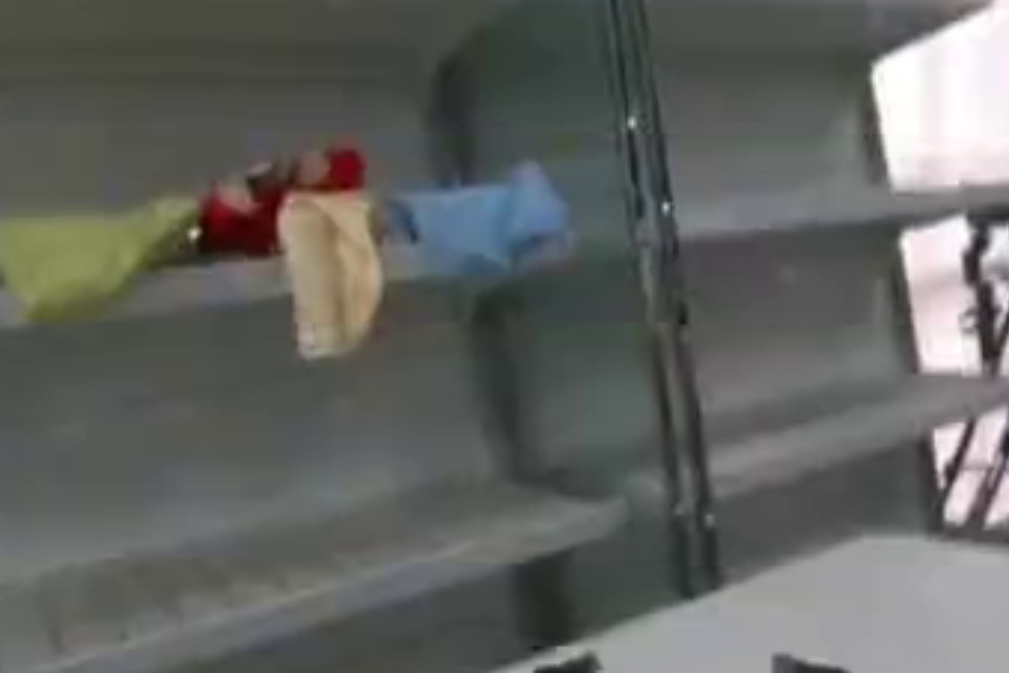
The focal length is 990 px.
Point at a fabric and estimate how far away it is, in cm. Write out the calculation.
Location: (69, 257)
Edge pixels: (88, 215), (99, 306)
Size in pixels = √((99 - 88)² + (306 - 215)²) = 92 px
Actual size ≈ 8.9 cm
Depth = focal length × actual size / size in pixels = 990 × 8.9 / 92 = 95.8 cm
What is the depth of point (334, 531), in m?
1.320
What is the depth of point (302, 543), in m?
1.289
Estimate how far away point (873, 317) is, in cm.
187.5
